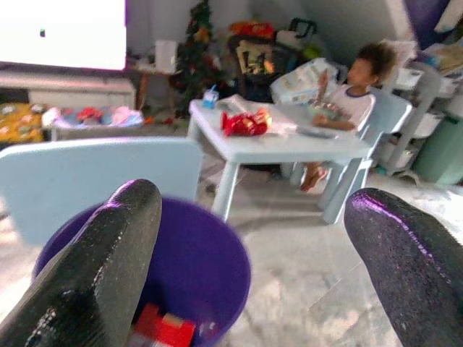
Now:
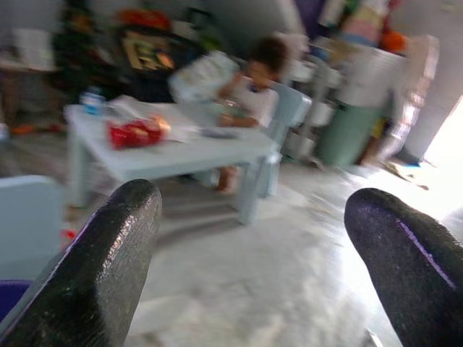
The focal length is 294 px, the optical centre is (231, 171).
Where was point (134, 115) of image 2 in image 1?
[242, 110]
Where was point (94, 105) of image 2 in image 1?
[211, 100]
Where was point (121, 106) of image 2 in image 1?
[232, 102]
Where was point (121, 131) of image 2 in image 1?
[233, 121]
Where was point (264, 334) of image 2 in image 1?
[339, 324]
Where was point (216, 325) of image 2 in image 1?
[294, 304]
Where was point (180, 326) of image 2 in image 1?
[262, 297]
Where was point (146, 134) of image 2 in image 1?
[253, 125]
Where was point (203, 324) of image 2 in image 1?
[282, 300]
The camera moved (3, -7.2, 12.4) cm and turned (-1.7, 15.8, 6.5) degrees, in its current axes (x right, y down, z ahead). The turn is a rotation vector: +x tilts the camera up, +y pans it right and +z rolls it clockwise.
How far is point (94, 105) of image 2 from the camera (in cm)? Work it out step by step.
Same point in image 1: (211, 100)
Lens distortion: small
Corrected for the turn = (211, 100) rotated by (1.7, -15.8, -6.5) degrees = (116, 94)
Shift in x = 116 - 94 = 22 px
Pixels from centre = 116 - 231 = -115 px
Depth = (focal length * move right - pixels from centre * move ahead) / shift = (294 * 3 - (-115) * 12.4) / 22 = (882 - (-1426)) / 22 = 2308 / 22 = 104.9 cm
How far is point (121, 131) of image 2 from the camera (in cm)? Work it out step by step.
Same point in image 1: (233, 121)
Lens distortion: small
Corrected for the turn = (233, 121) rotated by (1.7, -15.8, -6.5) degrees = (143, 115)
Shift in x = 143 - 121 = 22 px
Pixels from centre = 143 - 231 = -88 px
Depth = (focal length * move right - pixels from centre * move ahead) / shift = (294 * 3 - (-88) * 12.4) / 22 = (882 - (-1091.2)) / 22 = 1973.2 / 22 = 89.7 cm
